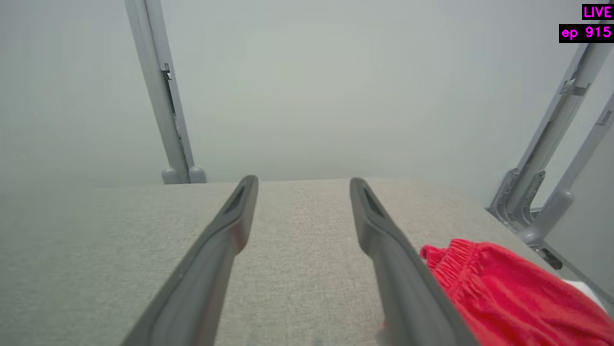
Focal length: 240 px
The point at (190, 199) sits 12.7 inches from the camera.
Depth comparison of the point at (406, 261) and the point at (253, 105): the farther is the point at (253, 105).
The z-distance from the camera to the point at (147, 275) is 8.3 inches.
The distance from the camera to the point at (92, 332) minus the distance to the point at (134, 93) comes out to -13.7 inches.
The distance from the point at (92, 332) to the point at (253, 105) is 18.9 inches.
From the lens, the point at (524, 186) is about 27.1 inches away.
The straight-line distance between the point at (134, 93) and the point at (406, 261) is 25.2 inches.
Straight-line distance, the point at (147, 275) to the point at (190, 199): 4.9 inches.
